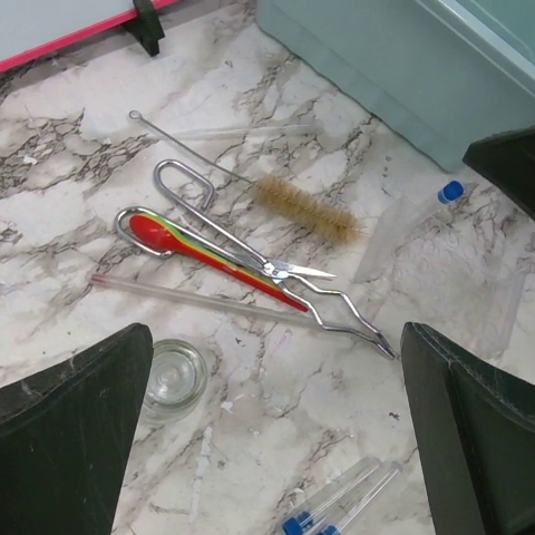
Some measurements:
[request] Suppose something hits the metal tweezers at (x=272, y=272) on the side next to the blue cap at (x=453, y=190). Does the metal tweezers at (x=272, y=272) move left or right in the image?
[reply] left
[request] If the image centre were the origin and the x-axis pointed left, would the blue cap at (x=453, y=190)'s x value be positive or negative?
[reply] negative
